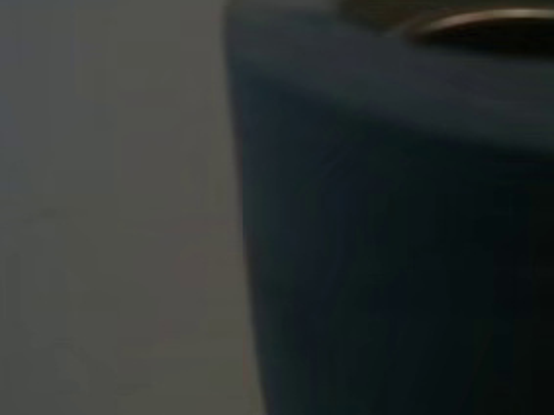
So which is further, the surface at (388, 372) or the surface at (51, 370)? The surface at (51, 370).
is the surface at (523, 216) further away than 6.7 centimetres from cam Yep.
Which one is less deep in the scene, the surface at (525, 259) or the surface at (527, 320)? The surface at (527, 320).
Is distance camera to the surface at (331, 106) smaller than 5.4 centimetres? Nope.
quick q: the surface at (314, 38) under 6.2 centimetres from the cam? Nope.
